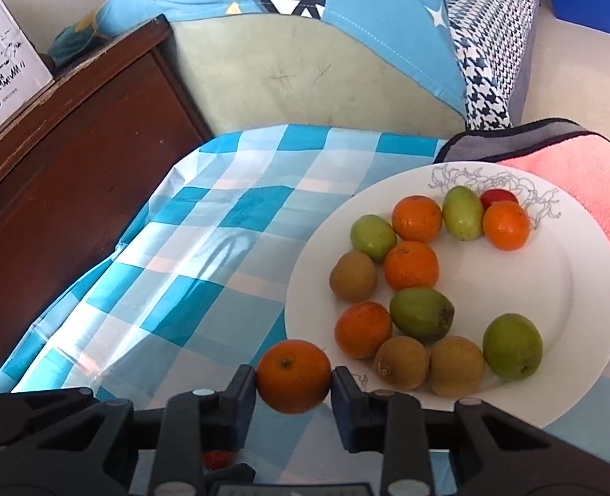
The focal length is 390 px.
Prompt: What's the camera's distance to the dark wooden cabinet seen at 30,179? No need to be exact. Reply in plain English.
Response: 309 mm or so.

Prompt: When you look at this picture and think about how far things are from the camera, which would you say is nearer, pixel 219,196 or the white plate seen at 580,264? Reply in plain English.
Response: I'd say the white plate seen at 580,264.

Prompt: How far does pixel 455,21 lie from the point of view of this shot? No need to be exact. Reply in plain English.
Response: About 362 mm from the camera.

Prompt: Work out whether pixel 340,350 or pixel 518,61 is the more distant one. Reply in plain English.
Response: Looks like pixel 518,61.

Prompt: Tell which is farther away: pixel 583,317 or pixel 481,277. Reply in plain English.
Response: Pixel 481,277 sits farther back.

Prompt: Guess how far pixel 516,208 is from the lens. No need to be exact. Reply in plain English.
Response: Somewhere near 211 mm.

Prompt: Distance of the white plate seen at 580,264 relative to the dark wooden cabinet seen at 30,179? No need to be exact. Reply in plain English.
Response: Looks like 442 mm.

